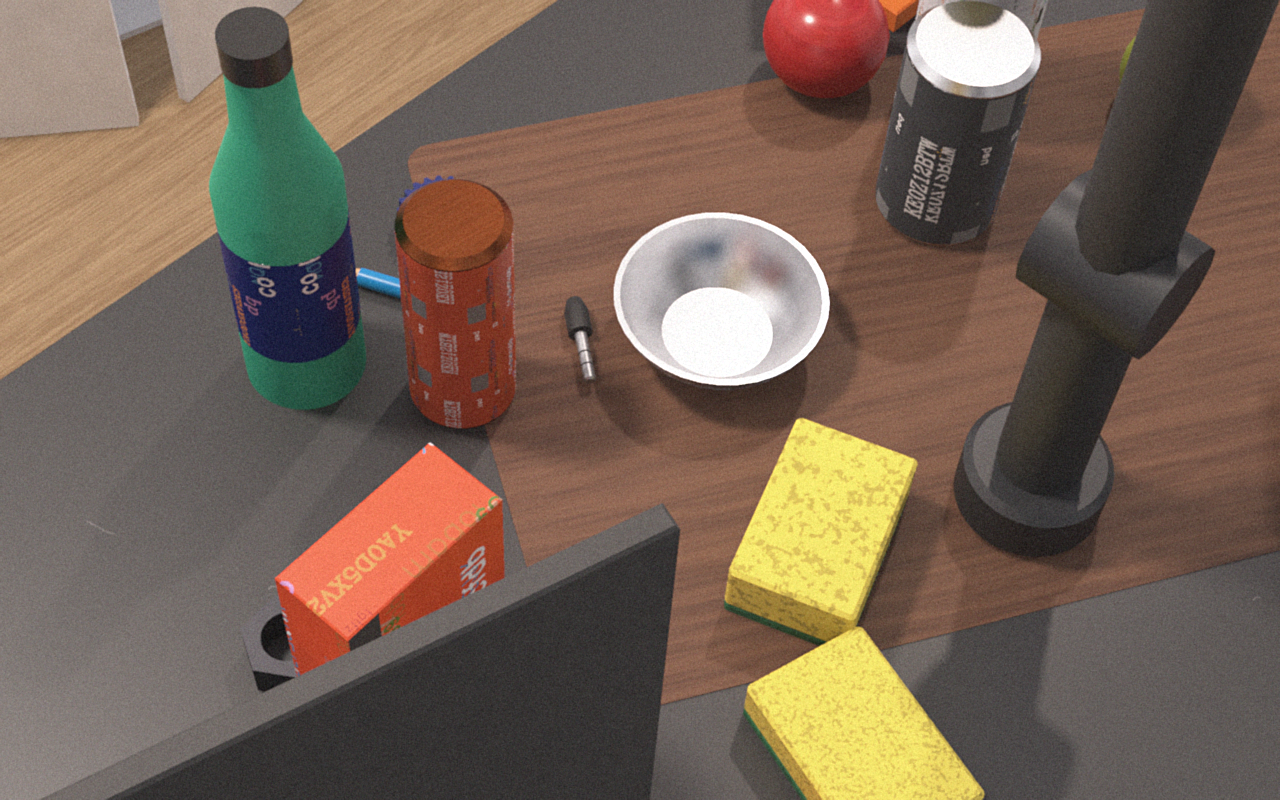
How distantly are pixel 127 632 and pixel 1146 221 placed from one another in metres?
0.488

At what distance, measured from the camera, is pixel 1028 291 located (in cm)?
105.0

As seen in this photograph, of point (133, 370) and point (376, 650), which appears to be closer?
point (376, 650)

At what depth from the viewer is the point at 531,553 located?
94.9 cm

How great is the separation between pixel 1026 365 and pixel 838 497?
10.8 cm

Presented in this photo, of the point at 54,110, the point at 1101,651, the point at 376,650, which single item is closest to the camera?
the point at 376,650

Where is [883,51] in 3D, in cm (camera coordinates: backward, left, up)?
(-109.3, -13.3, 19.1)

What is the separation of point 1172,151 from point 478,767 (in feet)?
1.256

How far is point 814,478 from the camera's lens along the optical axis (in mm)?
936

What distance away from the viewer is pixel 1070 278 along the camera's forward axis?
81.1 centimetres

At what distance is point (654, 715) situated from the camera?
53.2 cm

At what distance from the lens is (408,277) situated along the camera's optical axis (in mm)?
897

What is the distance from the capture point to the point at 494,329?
926mm

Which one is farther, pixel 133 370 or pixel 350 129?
pixel 350 129

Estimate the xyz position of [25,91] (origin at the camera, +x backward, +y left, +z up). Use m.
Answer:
(-2.147, 0.660, 0.332)

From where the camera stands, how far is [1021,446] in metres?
0.917

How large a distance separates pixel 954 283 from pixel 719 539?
8.02 inches
